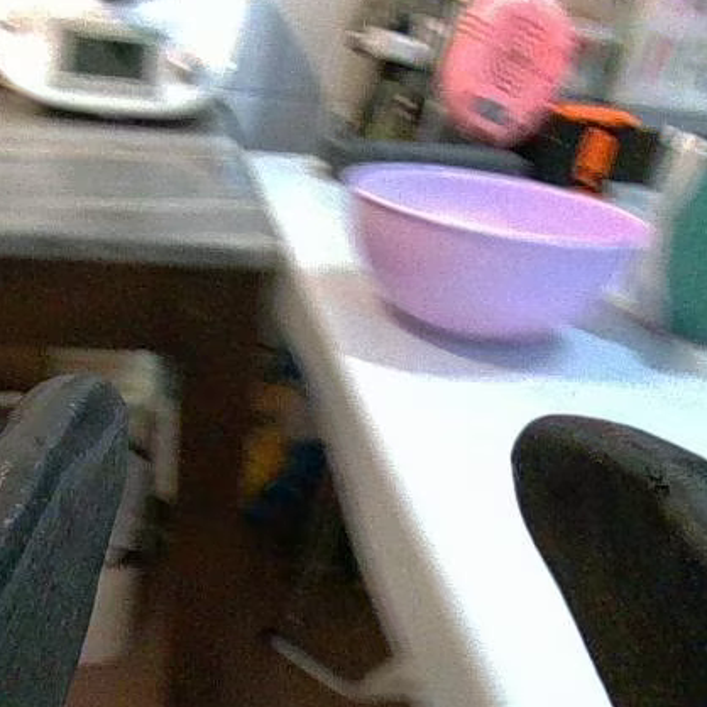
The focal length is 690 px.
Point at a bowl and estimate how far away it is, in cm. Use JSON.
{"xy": [487, 247], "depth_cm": 27.5}
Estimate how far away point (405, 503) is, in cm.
23.4
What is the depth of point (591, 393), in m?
0.319
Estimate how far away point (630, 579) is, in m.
0.076
